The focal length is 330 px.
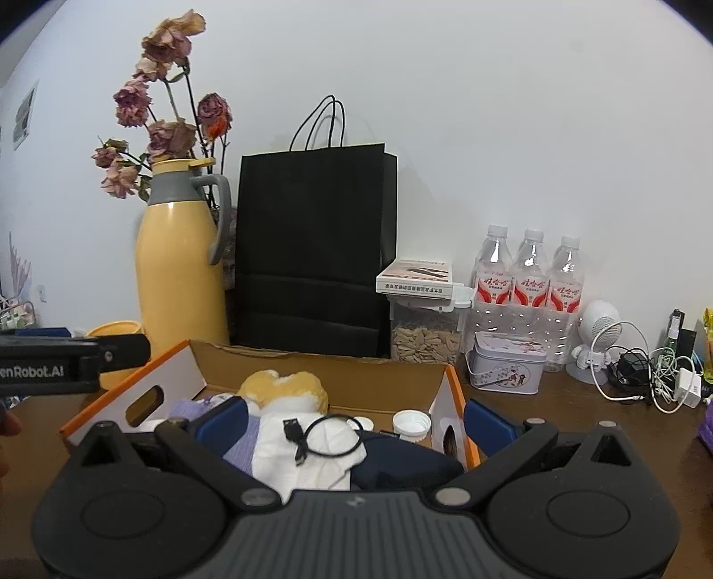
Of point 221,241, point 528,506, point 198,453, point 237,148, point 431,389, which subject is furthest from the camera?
point 237,148

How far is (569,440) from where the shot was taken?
0.256ft

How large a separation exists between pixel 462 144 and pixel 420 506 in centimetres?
54.3

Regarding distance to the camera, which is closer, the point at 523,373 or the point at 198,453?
the point at 198,453

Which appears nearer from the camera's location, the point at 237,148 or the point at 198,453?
the point at 198,453

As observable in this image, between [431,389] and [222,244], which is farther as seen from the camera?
[222,244]

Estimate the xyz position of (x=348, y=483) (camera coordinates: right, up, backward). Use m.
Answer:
(-0.006, -0.101, -0.189)

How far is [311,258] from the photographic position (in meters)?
0.480

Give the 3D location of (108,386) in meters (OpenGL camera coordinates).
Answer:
(-0.347, -0.091, -0.362)

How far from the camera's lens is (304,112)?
0.511m

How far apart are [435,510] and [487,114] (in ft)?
1.863

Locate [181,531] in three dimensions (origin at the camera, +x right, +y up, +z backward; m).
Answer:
(-0.029, -0.035, -0.041)

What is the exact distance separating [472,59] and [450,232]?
32.1 cm

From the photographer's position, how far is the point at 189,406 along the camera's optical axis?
24.5cm

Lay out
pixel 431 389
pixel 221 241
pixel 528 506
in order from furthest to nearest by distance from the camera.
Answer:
pixel 221 241 > pixel 431 389 > pixel 528 506

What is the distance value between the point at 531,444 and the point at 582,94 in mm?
612

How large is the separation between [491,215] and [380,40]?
37.5 cm

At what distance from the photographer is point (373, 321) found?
47.0 centimetres

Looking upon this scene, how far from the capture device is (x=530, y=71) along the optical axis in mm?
380

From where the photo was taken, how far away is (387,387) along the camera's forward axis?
365mm

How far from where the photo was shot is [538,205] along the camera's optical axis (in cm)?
45.6

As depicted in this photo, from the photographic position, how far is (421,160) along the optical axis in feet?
1.608

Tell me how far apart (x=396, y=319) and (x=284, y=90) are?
477 millimetres
